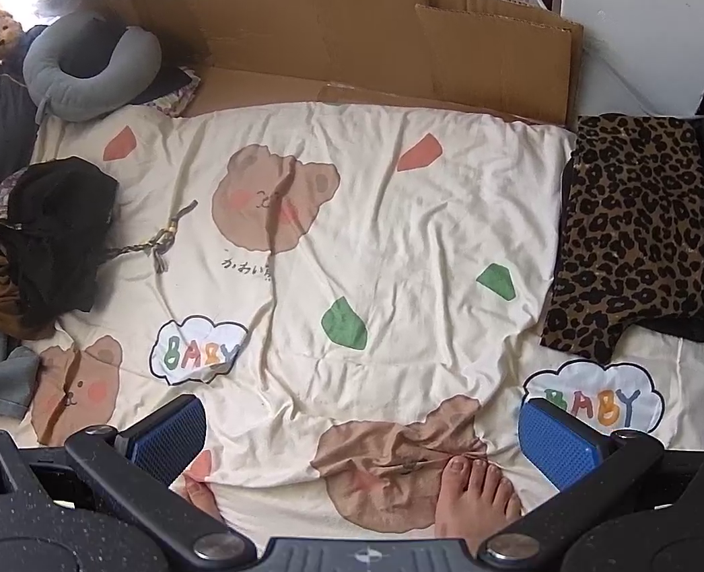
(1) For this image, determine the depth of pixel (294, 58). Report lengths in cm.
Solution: 86.7 cm
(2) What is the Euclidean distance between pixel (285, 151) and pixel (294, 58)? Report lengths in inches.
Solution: 8.5 in
